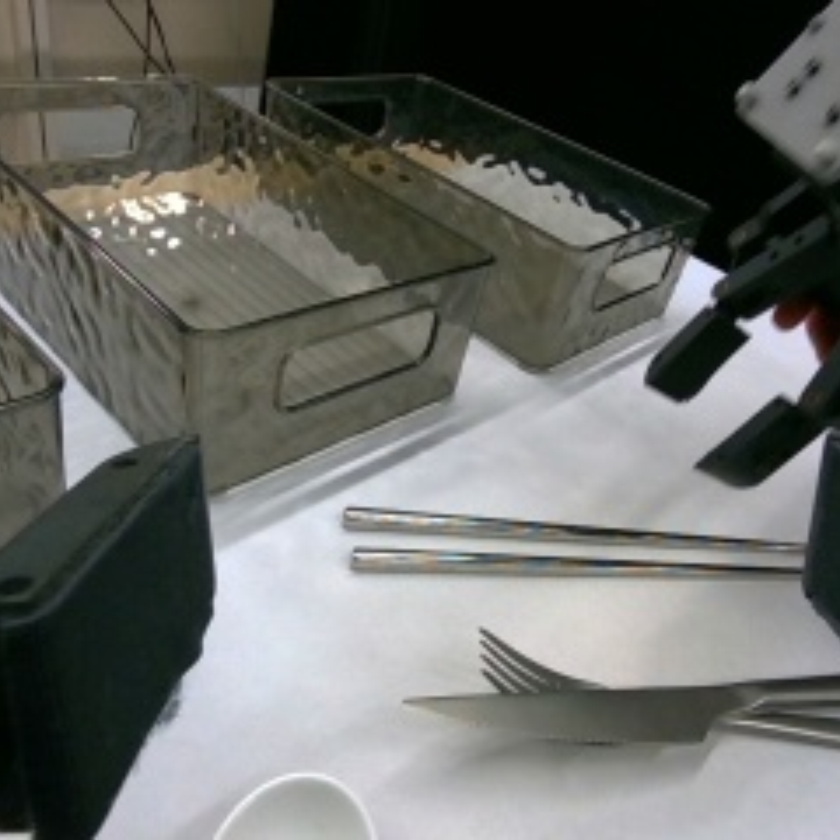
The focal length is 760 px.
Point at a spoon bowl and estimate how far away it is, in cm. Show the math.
Pixel: (292, 806)
Endpoints: (236, 805), (362, 805)
Size in the image = 362 - 236 = 126 px
True size ≈ 3.2 cm
Depth = focal length × true size / size in the image = 760 × 3.2 / 126 = 19.3 cm
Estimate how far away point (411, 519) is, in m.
0.305
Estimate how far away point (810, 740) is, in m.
0.261
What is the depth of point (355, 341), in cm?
40.0
